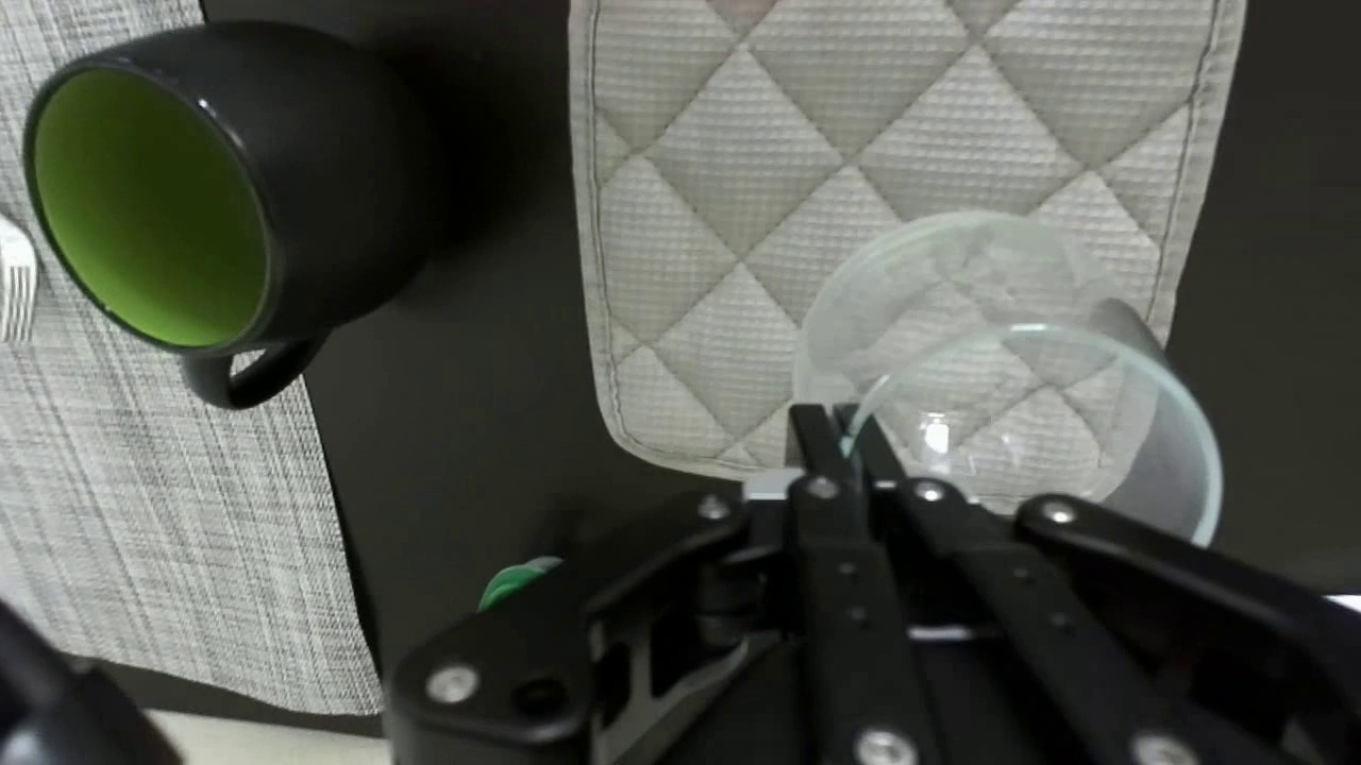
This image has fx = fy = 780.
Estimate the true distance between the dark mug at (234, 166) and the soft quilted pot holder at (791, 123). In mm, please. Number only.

171

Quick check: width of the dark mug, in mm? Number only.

121

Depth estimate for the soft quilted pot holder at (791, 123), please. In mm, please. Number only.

267

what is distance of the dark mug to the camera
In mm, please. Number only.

213

